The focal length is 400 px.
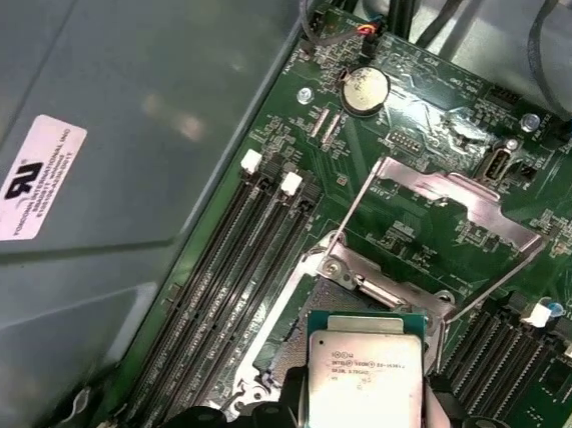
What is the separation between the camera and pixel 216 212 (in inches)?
7.60

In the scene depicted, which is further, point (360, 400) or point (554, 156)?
point (554, 156)

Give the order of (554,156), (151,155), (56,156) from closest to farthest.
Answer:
(56,156) → (151,155) → (554,156)

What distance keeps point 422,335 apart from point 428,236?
0.167 feet

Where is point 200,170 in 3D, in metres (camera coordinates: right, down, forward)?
(-0.037, -0.019, 0.173)

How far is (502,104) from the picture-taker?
17.7cm

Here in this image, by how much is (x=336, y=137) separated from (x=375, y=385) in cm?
10.8

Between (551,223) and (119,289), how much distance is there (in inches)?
7.35

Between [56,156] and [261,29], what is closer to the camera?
[56,156]

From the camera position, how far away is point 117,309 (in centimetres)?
17.0

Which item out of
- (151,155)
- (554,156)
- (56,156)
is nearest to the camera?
(56,156)

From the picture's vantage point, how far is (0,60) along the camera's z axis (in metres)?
0.065

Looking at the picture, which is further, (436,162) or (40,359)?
(436,162)

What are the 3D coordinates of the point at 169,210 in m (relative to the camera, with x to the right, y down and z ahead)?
(-0.048, -0.001, 0.163)

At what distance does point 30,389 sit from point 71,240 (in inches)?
2.67

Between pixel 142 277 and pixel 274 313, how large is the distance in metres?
0.063

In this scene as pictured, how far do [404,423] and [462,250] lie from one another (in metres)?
0.080

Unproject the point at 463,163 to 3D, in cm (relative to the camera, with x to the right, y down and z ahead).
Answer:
(8.0, -2.3, 18.0)

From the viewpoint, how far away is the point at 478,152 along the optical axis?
17.9 cm

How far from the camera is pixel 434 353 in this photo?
0.176 m

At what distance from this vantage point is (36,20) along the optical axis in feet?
0.223

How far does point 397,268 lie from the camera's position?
7.16 inches

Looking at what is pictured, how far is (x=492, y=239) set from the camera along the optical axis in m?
0.177
